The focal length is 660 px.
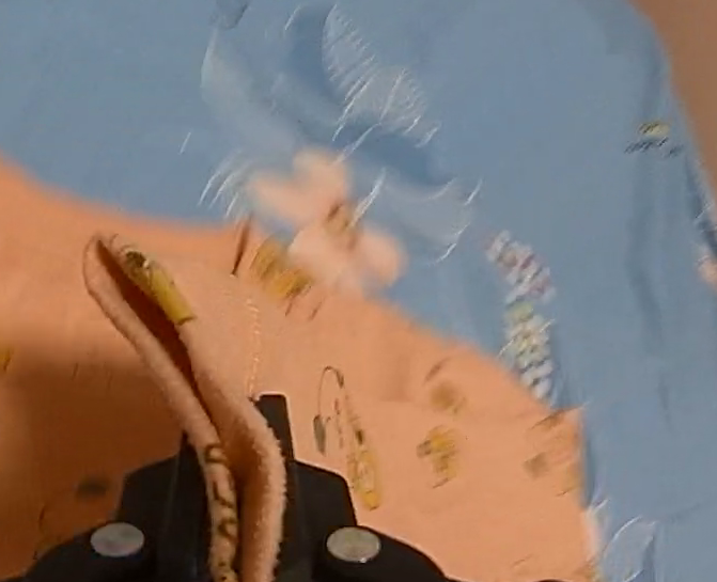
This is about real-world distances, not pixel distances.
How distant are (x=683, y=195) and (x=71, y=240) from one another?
0.63 m

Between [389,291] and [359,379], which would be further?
[389,291]

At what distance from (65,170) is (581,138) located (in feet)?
1.41

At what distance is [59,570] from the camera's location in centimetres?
6.7

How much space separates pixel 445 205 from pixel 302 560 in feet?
1.02

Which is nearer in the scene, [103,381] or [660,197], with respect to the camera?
[103,381]

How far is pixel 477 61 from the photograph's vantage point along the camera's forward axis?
45.3 centimetres

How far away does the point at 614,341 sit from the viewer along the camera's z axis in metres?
0.44

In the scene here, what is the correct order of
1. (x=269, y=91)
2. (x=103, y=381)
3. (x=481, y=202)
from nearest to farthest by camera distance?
(x=103, y=381) < (x=269, y=91) < (x=481, y=202)

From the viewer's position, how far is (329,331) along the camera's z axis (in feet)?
0.87

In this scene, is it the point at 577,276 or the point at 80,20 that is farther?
the point at 577,276

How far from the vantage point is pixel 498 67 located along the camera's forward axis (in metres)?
0.47

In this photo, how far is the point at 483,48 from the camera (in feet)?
1.52

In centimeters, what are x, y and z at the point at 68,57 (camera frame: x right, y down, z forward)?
(-12.3, -10.2, 25.2)

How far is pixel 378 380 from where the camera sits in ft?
0.88

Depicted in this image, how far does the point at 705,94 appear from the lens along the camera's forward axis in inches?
45.07

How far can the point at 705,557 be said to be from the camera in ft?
1.35

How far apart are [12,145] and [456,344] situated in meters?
0.22

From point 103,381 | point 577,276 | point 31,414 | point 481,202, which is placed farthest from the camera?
point 577,276

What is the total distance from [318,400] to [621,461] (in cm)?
24.2

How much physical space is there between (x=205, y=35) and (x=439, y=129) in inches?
6.14

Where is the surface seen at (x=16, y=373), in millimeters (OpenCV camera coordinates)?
(-104, 27, 182)

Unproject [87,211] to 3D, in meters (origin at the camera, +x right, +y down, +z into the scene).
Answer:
(-0.100, -0.029, 0.226)
